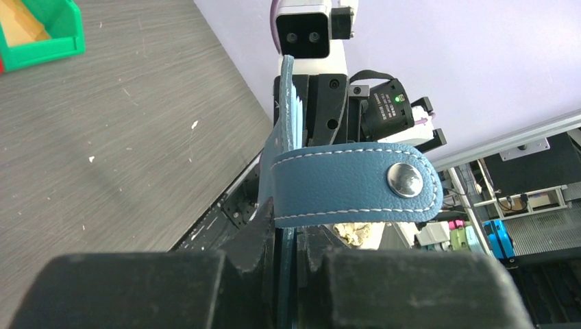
The camera is separated from the surface at (79, 173) by 43.0 cm.
The distance from the camera to the surface at (295, 31) is 22.8 cm.
In the real scene, the surface at (478, 220) and the surface at (370, 243) are separated by 36.5 cm, point to point.
The z-distance from the camera to the surface at (31, 240) is 36.2 cm.
Depth-wise, the surface at (515, 262) exceeds the surface at (424, 46) by 368.9 cm.
